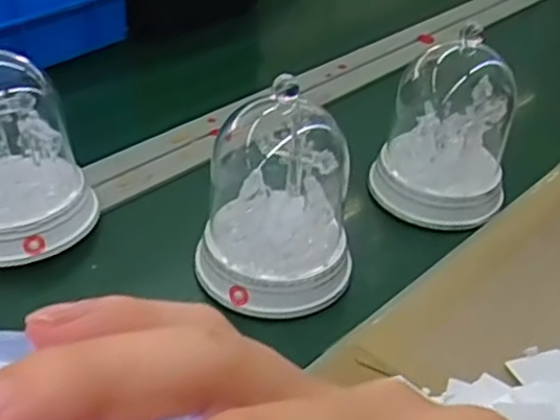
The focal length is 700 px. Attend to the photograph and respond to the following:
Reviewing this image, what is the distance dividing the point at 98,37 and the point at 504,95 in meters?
0.622

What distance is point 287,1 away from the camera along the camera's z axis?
61.15 inches

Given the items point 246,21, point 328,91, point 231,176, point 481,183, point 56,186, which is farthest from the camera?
point 246,21

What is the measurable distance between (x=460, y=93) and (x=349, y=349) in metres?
0.304

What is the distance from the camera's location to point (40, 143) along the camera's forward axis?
2.330ft

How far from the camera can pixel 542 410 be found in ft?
1.752

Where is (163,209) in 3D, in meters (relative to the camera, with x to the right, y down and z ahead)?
(-0.123, -0.001, 0.736)

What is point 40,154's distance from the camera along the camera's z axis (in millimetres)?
717

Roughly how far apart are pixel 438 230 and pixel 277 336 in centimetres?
22.3

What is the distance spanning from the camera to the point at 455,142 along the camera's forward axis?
0.770 metres

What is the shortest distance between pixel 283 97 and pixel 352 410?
473mm

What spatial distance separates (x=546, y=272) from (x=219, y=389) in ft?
2.168

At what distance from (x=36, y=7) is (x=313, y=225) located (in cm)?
55.3

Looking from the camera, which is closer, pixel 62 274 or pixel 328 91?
pixel 62 274

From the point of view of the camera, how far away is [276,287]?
0.649m

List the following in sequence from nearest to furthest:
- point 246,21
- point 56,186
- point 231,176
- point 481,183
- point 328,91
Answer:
point 231,176, point 56,186, point 481,183, point 328,91, point 246,21

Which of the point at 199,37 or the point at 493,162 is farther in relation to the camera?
the point at 199,37

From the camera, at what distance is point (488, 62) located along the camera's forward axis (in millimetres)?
739

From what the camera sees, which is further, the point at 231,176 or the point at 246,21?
the point at 246,21

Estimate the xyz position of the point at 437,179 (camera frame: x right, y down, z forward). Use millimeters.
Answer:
(177, -35, 786)

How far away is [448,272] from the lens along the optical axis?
71.2 cm

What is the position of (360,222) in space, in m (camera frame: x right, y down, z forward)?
(0.099, 0.015, 0.854)

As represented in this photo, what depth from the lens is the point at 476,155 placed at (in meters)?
0.806
